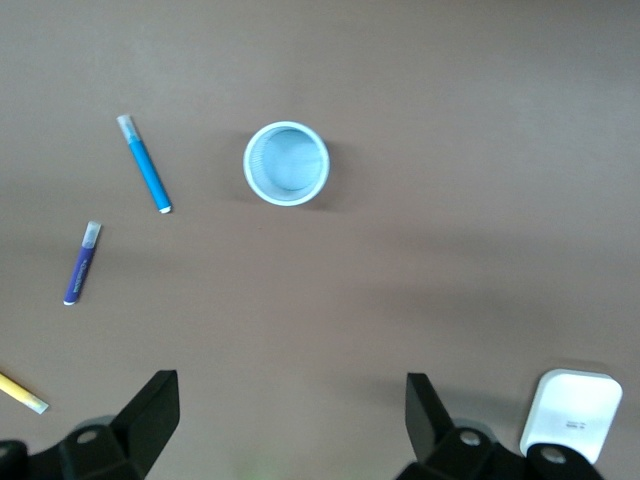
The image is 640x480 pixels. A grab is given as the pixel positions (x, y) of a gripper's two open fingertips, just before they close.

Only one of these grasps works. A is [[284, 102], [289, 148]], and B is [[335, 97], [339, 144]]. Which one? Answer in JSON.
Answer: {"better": "A", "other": "misses"}

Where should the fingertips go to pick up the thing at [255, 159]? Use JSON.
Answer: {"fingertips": [[309, 203], [315, 124]]}

